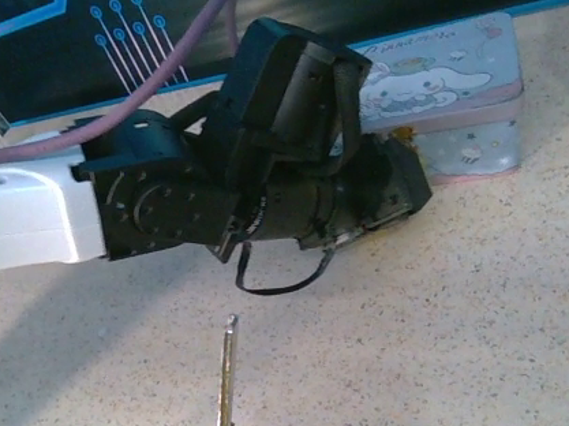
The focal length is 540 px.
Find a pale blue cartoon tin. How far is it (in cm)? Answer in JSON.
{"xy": [446, 82], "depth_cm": 42.8}
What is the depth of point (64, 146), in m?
0.282
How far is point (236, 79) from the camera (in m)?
0.285
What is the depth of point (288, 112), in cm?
28.3
